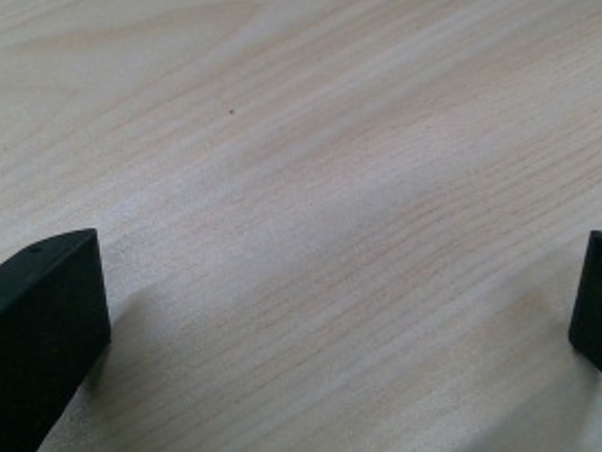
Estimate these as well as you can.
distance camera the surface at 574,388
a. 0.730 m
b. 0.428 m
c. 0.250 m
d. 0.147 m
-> d.
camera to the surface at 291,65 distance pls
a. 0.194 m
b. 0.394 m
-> a.
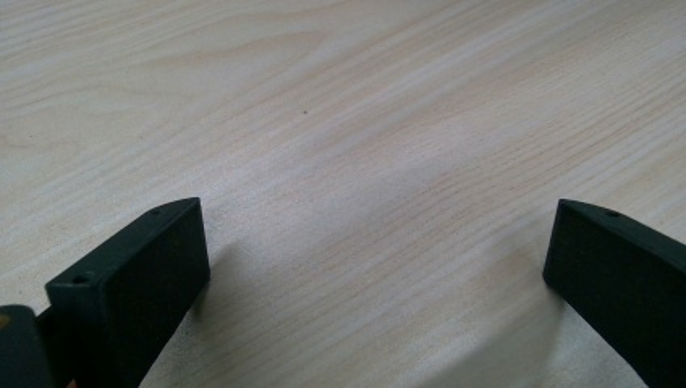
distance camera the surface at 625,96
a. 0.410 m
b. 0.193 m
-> b.
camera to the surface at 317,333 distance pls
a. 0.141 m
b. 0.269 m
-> a.
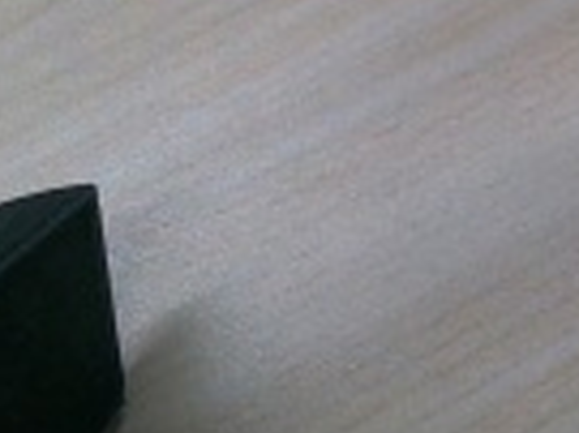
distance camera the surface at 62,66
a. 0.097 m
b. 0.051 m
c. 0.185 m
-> c.
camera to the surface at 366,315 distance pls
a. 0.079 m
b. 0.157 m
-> b.
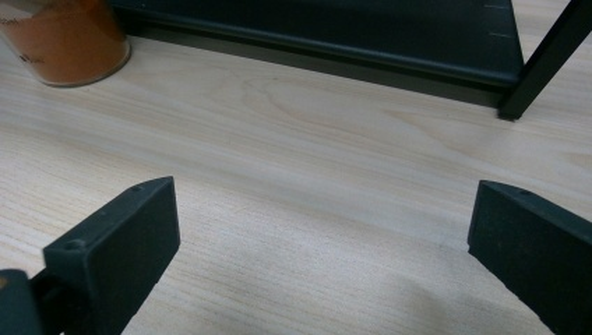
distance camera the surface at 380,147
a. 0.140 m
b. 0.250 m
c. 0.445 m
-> a.
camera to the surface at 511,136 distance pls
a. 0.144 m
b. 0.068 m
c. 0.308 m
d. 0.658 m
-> a.
